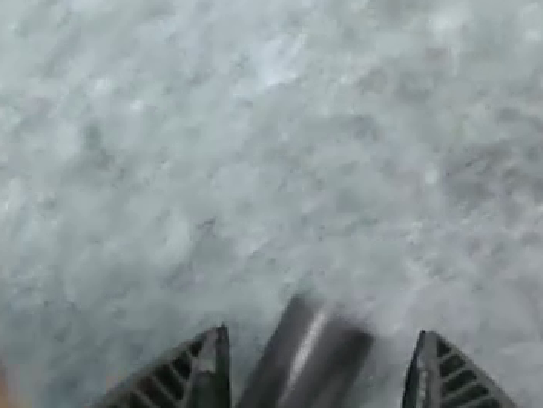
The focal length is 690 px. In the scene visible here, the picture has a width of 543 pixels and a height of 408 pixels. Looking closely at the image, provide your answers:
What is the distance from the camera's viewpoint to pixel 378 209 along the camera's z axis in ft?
0.481

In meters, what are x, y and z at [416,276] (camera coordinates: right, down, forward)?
(0.030, 0.015, 0.143)

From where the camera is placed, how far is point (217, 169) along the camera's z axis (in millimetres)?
153

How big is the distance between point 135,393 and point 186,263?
0.047m

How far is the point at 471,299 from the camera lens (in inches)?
5.52

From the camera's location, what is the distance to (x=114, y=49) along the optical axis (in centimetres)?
16.1

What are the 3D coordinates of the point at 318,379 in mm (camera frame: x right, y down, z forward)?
(9, 33, 128)

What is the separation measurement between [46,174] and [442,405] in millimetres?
100

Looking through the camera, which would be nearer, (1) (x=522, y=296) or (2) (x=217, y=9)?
(1) (x=522, y=296)

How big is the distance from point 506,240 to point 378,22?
0.182 ft

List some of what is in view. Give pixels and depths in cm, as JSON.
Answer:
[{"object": "dark sleeve", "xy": [296, 393], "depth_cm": 12.8}]

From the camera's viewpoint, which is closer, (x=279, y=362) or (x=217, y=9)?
(x=279, y=362)

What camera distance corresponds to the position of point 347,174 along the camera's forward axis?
0.488 feet

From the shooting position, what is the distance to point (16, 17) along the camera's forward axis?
165 mm

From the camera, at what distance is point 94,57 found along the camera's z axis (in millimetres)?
161

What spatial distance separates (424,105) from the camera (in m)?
0.150

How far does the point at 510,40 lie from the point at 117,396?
0.109m
